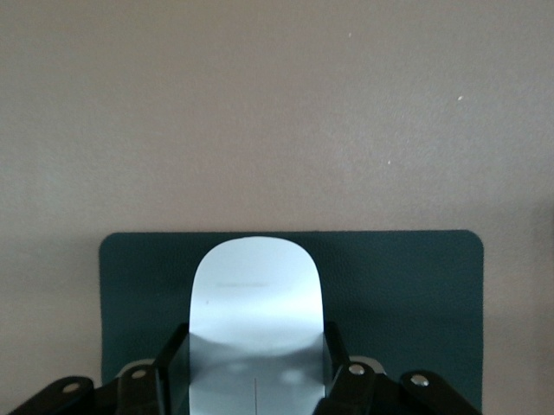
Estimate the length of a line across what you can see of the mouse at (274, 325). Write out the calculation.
Real size ≈ 5.8 cm
Edge pixels: (189, 326), (324, 325)
Apparent size = √((324 − 189)² + (326 − 325)²) = 135 px
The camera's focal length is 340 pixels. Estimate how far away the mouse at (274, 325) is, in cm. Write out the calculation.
Distance from the camera = focal length × real size / apparent size = 340 × 5.8 / 135 = 14.6 cm
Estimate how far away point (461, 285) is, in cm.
17.4
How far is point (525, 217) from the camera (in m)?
0.172
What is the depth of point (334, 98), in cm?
17.4
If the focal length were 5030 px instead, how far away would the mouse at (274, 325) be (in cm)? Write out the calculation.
Distance from the camera = focal length × real size / apparent size = 5030 × 5.8 / 135 = 216.1 cm
